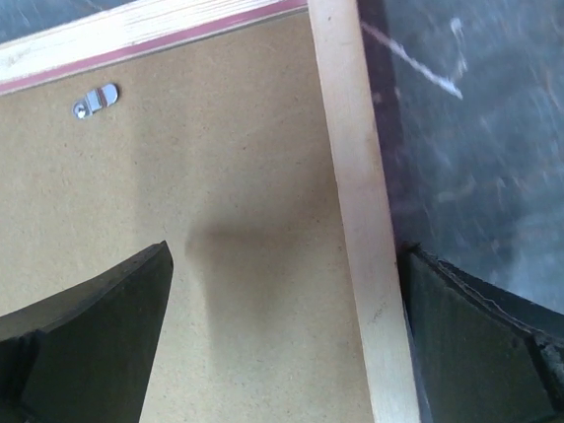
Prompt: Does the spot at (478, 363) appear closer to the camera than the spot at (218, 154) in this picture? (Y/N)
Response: Y.

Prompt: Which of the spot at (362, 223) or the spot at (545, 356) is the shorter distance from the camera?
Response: The spot at (545, 356) is closer to the camera.

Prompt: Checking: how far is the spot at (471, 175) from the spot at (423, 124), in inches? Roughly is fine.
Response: 1 inch or so.

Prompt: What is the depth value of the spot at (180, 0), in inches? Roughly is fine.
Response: About 6 inches.

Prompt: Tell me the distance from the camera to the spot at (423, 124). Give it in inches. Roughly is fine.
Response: 6 inches from the camera.

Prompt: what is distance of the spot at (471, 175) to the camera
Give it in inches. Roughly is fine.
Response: Approximately 6 inches.

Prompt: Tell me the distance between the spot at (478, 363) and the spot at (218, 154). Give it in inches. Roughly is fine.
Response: 4 inches

